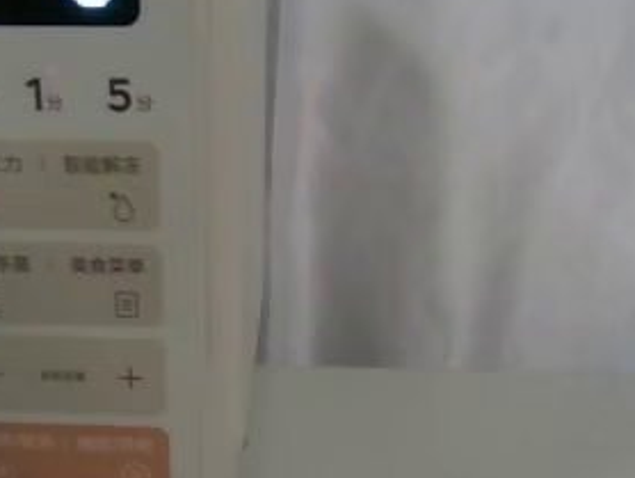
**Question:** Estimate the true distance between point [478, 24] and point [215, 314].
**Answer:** 35.7 cm

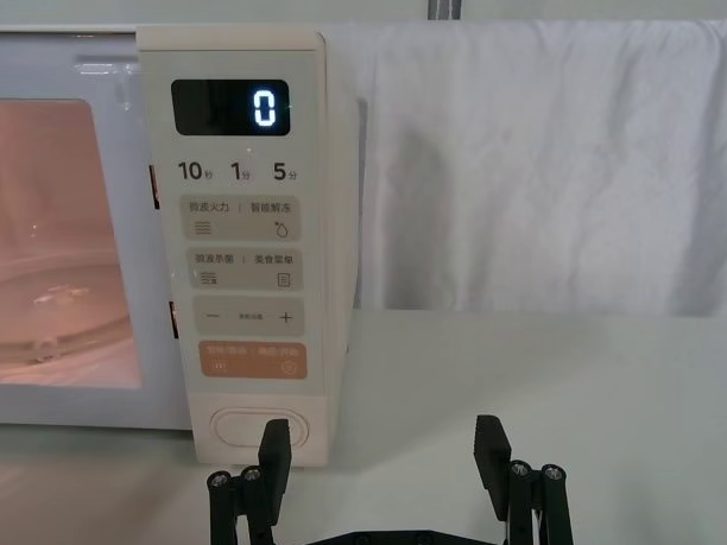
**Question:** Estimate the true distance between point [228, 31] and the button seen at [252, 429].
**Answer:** 21.0 cm

